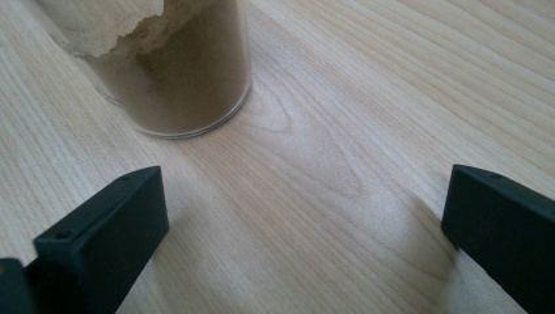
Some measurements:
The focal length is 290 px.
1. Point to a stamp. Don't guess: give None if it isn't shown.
None
2. Locate the beige powder jar and estimate the distance from the camera (cm). Don't guess: give None if it isn't shown.
[166, 72], 9.3 centimeters
3. between point [267, 136] and point [325, 296] which is further from camera
Answer in a sentence.
It's point [267, 136].
